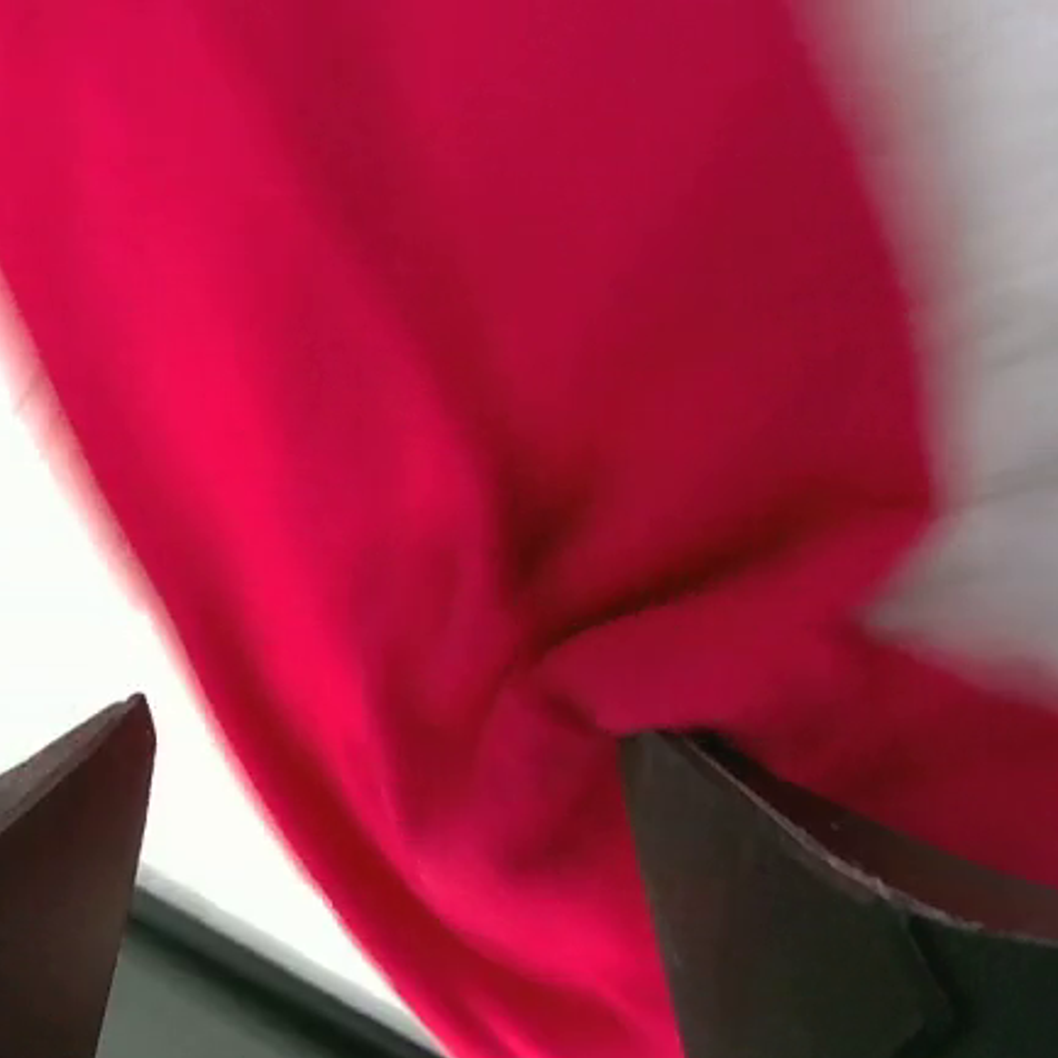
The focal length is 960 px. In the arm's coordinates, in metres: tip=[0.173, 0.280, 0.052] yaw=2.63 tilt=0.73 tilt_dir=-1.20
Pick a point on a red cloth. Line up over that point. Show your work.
Red cloth: pixel (467, 331)
Going straight down, the gripper lands at: (436, 681)
Gap right in the image ≈ -0.002 m
Gap up in the image ≈ 0.056 m
Image right, in the arm's axes = (cos(yaw), sin(yaw)) = (cos(2.63), sin(2.63)) = (-0.872, 0.490)
Image up, in the arm's axes = (-sin(yaw), cos(yaw)) = (-0.490, -0.872)
Move = gap right × image right + gap up × image up = -0.002 × (-0.872, 0.490) + 0.056 × (-0.490, -0.872) = (-0.026, -0.050) m
Target = tip + move = (0.173, 0.280) + (-0.026, -0.050) = (0.147, 0.230) m
Length of the move = √((-0.026)² + (-0.050)²) = 0.056 m
Lined up to begin with (within 0.02 m)? 0.056 ≥ 0.02, so no
